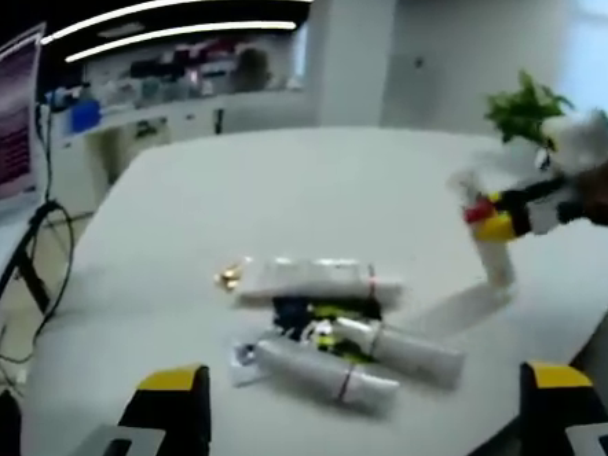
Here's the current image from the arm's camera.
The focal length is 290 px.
camera-to-table at pixel (299,179) minus camera-to-spot at (593,150)? Answer in a sentence. It's 0.48 m farther away.
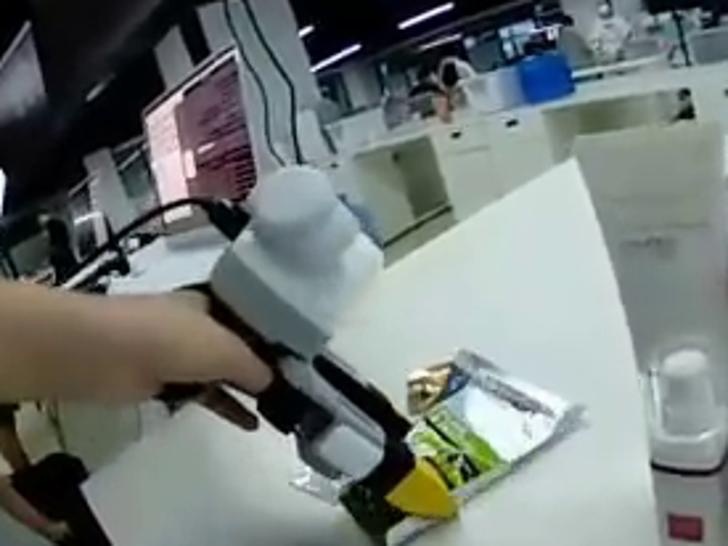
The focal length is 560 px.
camera-to-spot at (223,160) minus camera-to-white tube at pixel (657,258)? Answer in a sentence. It's 0.52 m farther away.
